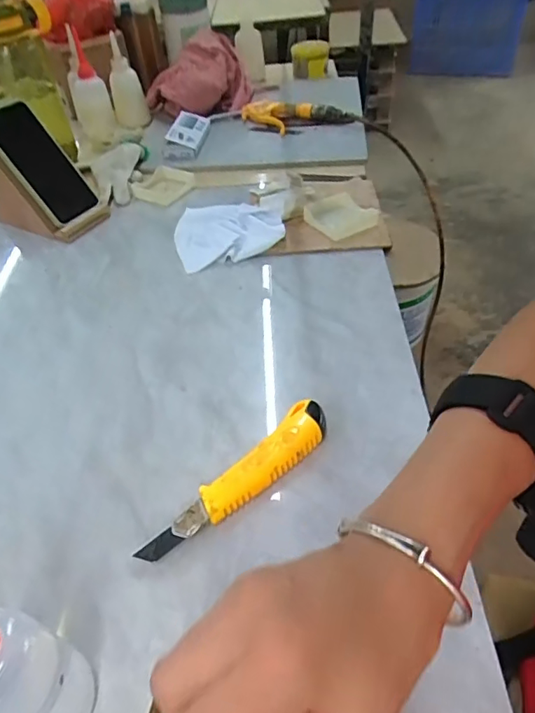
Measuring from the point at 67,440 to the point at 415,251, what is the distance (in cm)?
115.3

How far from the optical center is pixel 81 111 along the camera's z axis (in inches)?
40.08

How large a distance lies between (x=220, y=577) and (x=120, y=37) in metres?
1.092

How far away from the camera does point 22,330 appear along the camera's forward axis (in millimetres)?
607

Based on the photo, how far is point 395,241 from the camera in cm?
141.9

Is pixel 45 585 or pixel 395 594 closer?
pixel 395 594

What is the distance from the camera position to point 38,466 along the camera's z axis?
46.1 cm

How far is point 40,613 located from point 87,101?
92.9 cm

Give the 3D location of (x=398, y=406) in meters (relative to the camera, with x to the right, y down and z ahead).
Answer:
(0.119, 0.045, 0.477)

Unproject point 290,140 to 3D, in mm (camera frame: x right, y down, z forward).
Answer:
(40, -384, 932)

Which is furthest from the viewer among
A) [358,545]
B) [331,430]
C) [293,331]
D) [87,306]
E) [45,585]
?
[87,306]

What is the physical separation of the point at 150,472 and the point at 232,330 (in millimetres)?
186

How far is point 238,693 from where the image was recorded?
0.173m

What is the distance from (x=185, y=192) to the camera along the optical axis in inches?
31.62

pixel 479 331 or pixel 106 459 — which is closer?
pixel 106 459

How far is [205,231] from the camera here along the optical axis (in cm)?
70.1

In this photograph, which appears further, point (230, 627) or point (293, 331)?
point (293, 331)

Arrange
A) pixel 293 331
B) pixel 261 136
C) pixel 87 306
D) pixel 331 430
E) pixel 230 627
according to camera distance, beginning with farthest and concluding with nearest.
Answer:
pixel 261 136 → pixel 87 306 → pixel 293 331 → pixel 331 430 → pixel 230 627

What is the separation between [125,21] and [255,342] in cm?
86.7

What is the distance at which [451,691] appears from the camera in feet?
1.019

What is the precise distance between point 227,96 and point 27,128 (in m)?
0.427

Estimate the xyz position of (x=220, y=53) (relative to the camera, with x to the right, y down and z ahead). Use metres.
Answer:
(-0.091, -0.581, 1.008)

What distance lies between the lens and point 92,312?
61.5 cm
